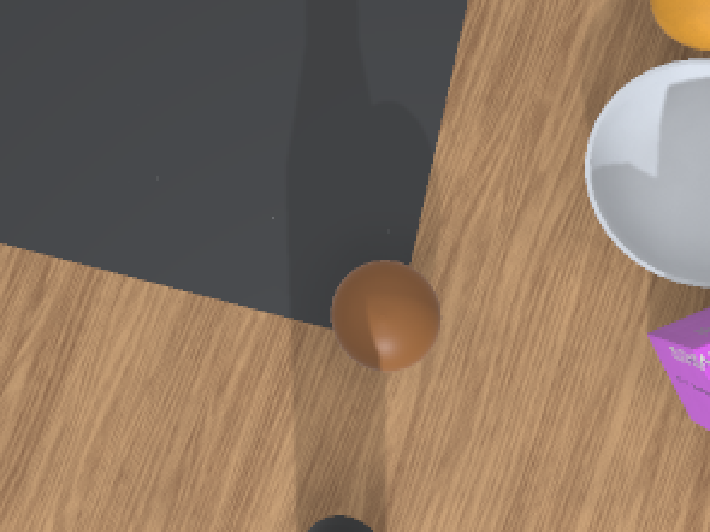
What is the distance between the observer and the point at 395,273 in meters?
0.528

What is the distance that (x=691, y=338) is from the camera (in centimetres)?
49.8

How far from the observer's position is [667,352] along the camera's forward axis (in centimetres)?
53.6

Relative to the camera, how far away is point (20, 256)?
2.002 feet

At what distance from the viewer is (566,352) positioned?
0.575 m

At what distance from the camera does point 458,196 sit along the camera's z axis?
0.580 m

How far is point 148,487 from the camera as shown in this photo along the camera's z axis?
1.974 ft
